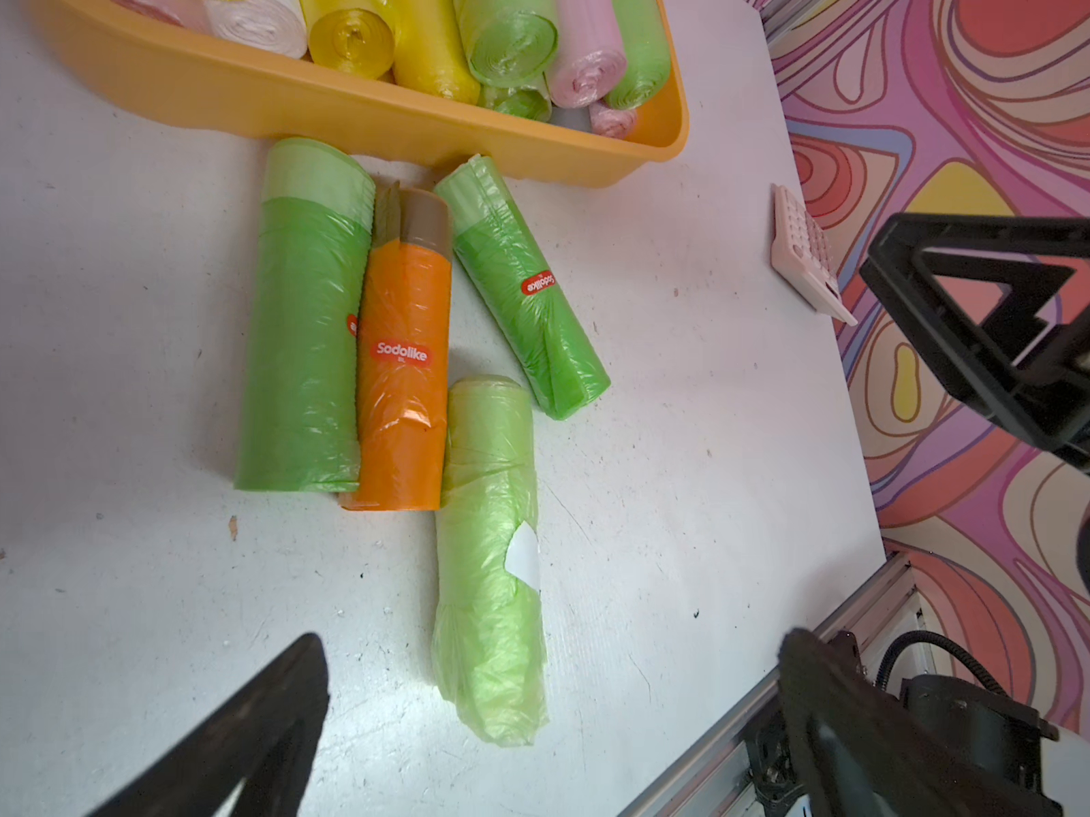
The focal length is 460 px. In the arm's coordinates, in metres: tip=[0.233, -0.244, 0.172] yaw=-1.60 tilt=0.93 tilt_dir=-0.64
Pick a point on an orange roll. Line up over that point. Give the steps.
Orange roll: at (407, 279)
Going straight down, the gripper lands at: (347, 585)
Error right in the image ≈ 0.003 m
Error up in the image ≈ 0.131 m
Image right, in the arm's axes = (cos(yaw), sin(yaw)) = (cos(-1.60), sin(-1.60)) = (-0.029, -1.000)
Image up, in the arm's axes = (-sin(yaw), cos(yaw)) = (1.000, -0.029)
Move = error right × image right + error up × image up = 0.003 × (-0.029, -1.000) + 0.131 × (1.000, -0.029) = (0.131, -0.007) m
Goal = tip + move = (0.233, -0.244) + (0.131, -0.007) = (0.364, -0.251) m
Distance to move = √(0.131² + (-0.007)²) = 0.131 m
Lined up to begin with (within 0.02 m)? 0.131 ≥ 0.02, so no
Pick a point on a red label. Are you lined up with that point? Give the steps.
Red label: at (389, 350)
Going straight down, the gripper lands at: (347, 585)
Error right in the image ≈ -0.001 m
Error up in the image ≈ 0.098 m
Image right, in the arm's axes = (cos(yaw), sin(yaw)) = (cos(-1.60), sin(-1.60)) = (-0.029, -1.000)
Image up, in the arm's axes = (-sin(yaw), cos(yaw)) = (1.000, -0.029)
Move = error right × image right + error up × image up = -0.001 × (-0.029, -1.000) + 0.098 × (1.000, -0.029) = (0.098, -0.002) m
Goal = tip + move = (0.233, -0.244) + (0.098, -0.002) = (0.331, -0.246) m
Distance to move = √(0.098² + (-0.002)²) = 0.098 m
Lined up (within 0.02 m)? 0.098 ≥ 0.02, so no
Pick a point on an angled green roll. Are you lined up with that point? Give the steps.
Angled green roll: at (316, 211)
Going straight down, the gripper lands at: (347, 585)
Error right in the image ≈ -0.037 m
Error up in the image ≈ 0.152 m
Image right, in the arm's axes = (cos(yaw), sin(yaw)) = (cos(-1.60), sin(-1.60)) = (-0.029, -1.000)
Image up, in the arm's axes = (-sin(yaw), cos(yaw)) = (1.000, -0.029)
Move = error right × image right + error up × image up = -0.037 × (-0.029, -1.000) + 0.152 × (1.000, -0.029) = (0.153, 0.033) m
Goal = tip + move = (0.233, -0.244) + (0.153, 0.033) = (0.386, -0.211) m
Distance to move = √(0.153² + 0.033²) = 0.157 m
Lined up (within 0.02 m)? 0.157 ≥ 0.02, so no
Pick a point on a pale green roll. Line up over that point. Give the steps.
Pale green roll: at (507, 29)
Going straight down, the gripper lands at: (347, 585)
Error right in the image ≈ 0.028 m
Error up in the image ≈ 0.245 m
Image right, in the arm's axes = (cos(yaw), sin(yaw)) = (cos(-1.60), sin(-1.60)) = (-0.029, -1.000)
Image up, in the arm's axes = (-sin(yaw), cos(yaw)) = (1.000, -0.029)
Move = error right × image right + error up × image up = 0.028 × (-0.029, -1.000) + 0.245 × (1.000, -0.029) = (0.244, -0.035) m
Goal = tip + move = (0.233, -0.244) + (0.244, -0.035) = (0.477, -0.279) m
Distance to move = √(0.244² + (-0.035)²) = 0.246 m
Lined up to begin with (within 0.02 m)? 0.246 ≥ 0.02, so no
